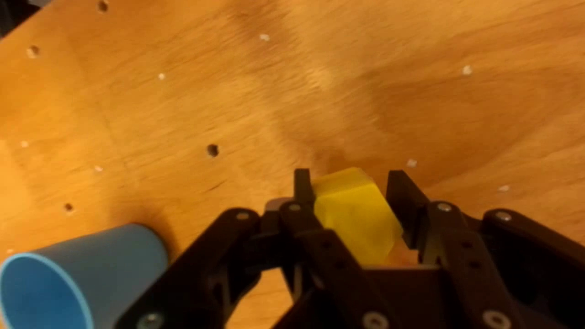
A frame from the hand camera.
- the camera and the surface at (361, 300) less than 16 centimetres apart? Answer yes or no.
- yes
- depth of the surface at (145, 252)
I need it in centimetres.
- 25.0 centimetres
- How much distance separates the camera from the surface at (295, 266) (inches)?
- 4.2 inches
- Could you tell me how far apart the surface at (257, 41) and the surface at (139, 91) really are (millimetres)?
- 102 millimetres
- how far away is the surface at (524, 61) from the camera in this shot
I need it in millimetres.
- 175 millimetres
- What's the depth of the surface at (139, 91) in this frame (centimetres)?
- 25.1 centimetres
